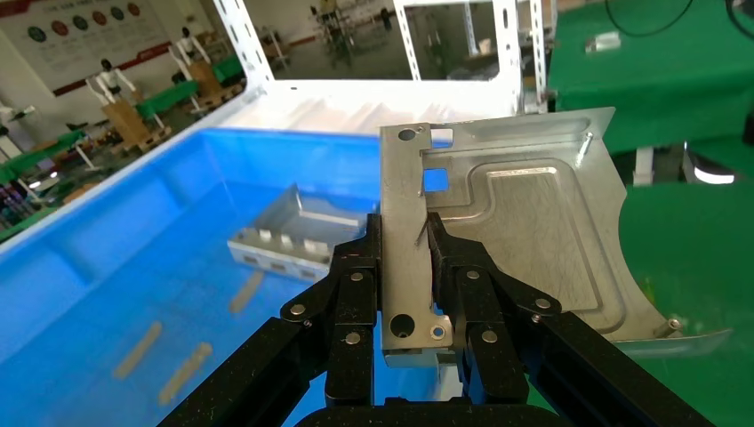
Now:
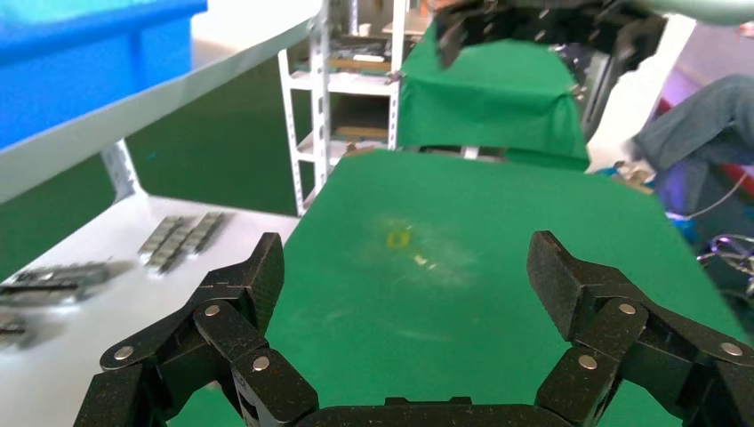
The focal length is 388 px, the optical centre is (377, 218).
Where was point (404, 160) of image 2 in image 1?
hidden
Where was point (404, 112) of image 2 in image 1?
hidden
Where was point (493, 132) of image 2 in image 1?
[674, 126]
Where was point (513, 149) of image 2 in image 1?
[704, 138]
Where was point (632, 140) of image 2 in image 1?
out of view
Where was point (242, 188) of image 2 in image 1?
hidden
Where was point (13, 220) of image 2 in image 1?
hidden
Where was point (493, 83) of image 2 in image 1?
[667, 73]
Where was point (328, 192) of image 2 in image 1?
hidden
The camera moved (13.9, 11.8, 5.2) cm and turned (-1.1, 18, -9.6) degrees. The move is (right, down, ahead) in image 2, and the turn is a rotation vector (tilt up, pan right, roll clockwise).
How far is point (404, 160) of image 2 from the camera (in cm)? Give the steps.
Match in image 1: hidden, so can't triangulate
Estimated depth ~ 77.7 cm
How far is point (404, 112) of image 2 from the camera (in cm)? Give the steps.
Match in image 1: hidden, so can't triangulate
Estimated depth ~ 133.8 cm
